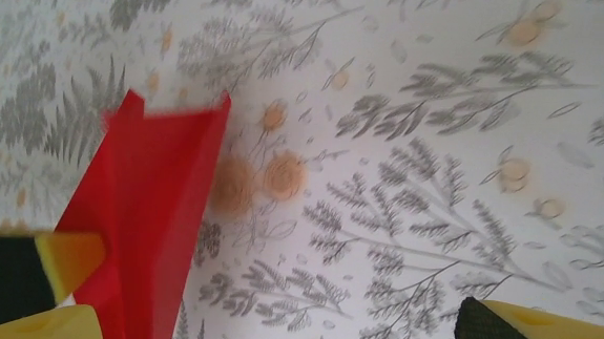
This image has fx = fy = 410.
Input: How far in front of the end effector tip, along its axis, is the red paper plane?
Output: roughly 125 millimetres
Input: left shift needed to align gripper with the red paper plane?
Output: yes
